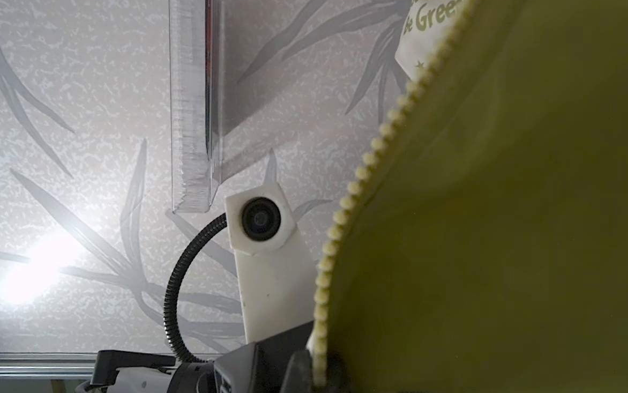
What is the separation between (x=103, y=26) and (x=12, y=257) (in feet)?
1.49

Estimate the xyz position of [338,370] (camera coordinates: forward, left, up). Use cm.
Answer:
(8.7, -0.6, -3.7)

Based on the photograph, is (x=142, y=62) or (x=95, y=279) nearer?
(x=142, y=62)

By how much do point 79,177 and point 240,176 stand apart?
291 mm

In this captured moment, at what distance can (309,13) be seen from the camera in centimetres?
58.2

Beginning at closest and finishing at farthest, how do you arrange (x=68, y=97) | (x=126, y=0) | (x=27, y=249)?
(x=126, y=0) < (x=68, y=97) < (x=27, y=249)

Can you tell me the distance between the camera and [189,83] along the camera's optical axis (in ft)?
1.64

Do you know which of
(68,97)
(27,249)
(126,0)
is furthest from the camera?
(27,249)

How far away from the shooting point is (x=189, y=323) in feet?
2.57

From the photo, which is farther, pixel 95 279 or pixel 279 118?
pixel 95 279

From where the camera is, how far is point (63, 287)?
729 mm

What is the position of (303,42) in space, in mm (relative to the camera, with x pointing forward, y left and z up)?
(598, 19, 248)

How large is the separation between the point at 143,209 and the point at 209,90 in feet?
0.96

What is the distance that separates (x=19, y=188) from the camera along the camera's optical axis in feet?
2.15

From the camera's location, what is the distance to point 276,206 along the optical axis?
19.7 centimetres

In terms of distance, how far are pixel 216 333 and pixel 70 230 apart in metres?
0.34

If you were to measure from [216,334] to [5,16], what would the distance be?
660mm

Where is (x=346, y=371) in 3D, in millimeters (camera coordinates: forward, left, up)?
(86, -7, -37)

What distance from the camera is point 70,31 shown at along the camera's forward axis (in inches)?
22.46

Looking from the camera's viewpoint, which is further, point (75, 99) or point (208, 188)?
point (75, 99)

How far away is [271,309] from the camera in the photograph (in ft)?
0.63

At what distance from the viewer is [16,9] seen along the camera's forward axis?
554 millimetres

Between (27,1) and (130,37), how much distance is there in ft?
0.53
